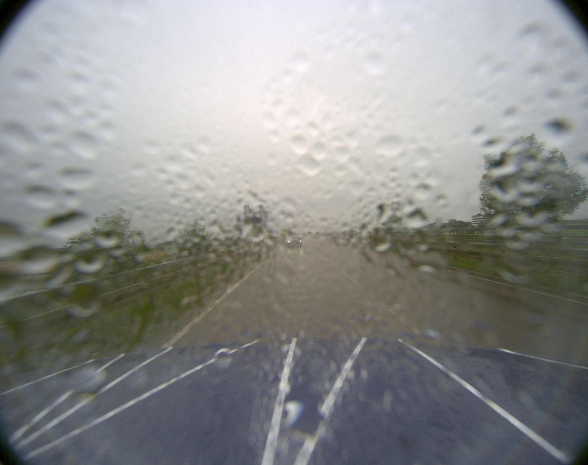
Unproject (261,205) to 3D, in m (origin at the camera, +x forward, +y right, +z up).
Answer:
(26.61, -4.37, 3.77)

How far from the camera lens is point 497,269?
6.95m

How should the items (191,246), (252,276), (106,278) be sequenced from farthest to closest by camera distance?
(191,246) > (106,278) > (252,276)

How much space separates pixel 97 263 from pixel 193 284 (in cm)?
660

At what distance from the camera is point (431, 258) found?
9.79m

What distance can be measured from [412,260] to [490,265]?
346cm

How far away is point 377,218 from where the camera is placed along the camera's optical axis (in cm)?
3411

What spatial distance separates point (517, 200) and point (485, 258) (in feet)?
29.3

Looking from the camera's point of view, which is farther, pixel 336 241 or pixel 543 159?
pixel 336 241

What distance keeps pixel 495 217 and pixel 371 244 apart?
7776mm

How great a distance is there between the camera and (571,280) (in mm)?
5142

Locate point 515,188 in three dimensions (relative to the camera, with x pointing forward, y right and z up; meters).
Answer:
(11.78, 12.56, 2.62)

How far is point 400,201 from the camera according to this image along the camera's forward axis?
3124cm

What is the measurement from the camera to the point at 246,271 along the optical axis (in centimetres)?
957

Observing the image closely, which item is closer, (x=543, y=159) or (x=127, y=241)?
(x=127, y=241)

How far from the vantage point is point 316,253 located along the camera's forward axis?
1631 cm

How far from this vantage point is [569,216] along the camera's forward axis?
10.9 m

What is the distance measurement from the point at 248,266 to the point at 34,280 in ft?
254

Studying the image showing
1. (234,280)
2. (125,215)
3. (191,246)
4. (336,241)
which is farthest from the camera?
(336,241)

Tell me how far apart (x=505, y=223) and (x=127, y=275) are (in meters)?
20.8

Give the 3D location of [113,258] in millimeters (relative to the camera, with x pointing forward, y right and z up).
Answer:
(9533, -8403, -1102)

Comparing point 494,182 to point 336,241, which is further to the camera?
point 336,241

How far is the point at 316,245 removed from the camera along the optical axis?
83.4 ft
